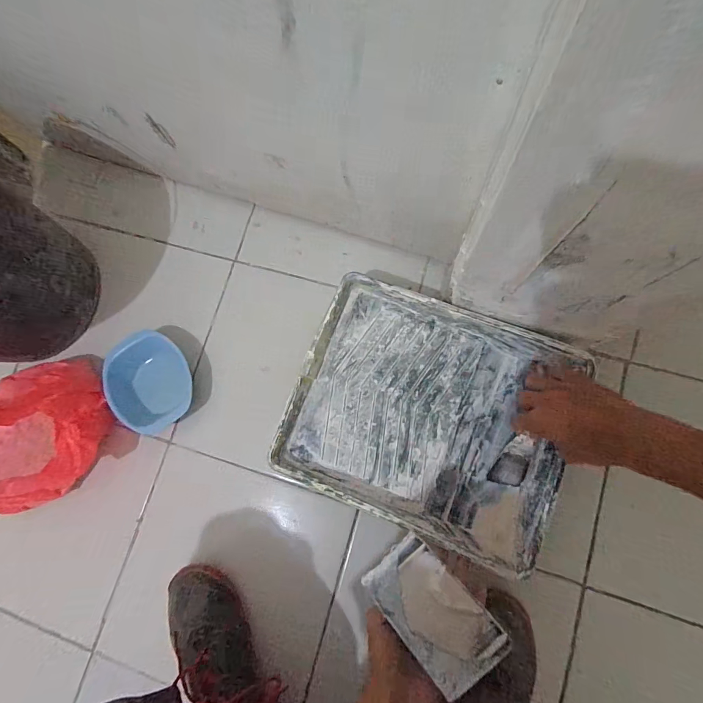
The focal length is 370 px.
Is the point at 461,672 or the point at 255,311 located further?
the point at 255,311

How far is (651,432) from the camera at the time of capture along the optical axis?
1.102 feet

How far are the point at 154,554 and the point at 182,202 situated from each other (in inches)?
22.53

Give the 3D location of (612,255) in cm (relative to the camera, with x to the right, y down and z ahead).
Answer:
(19.6, -7.2, 27.8)

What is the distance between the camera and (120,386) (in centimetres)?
56.2

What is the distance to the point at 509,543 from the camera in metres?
0.48

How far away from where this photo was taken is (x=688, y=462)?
309 mm

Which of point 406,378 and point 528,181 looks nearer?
point 528,181

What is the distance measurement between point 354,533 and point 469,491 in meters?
0.17

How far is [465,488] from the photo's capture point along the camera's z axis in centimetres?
50.4

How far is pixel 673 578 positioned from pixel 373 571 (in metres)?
0.49

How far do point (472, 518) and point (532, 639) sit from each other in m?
0.15

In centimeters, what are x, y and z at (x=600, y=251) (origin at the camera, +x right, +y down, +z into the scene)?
(18.5, -7.4, 27.5)

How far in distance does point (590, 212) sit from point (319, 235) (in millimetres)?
436

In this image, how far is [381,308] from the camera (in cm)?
52.4

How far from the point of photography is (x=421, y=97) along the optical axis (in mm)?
405

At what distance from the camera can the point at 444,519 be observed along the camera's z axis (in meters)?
0.49

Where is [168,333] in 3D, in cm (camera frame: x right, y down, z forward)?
(-28.9, -2.8, 59.1)

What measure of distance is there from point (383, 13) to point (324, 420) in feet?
1.47

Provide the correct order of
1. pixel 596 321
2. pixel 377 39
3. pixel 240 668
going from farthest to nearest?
pixel 240 668 > pixel 596 321 > pixel 377 39

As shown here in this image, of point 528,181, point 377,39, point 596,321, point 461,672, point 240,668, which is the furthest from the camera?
point 240,668

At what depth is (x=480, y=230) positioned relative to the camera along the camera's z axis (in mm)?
307

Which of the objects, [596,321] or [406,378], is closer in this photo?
[596,321]
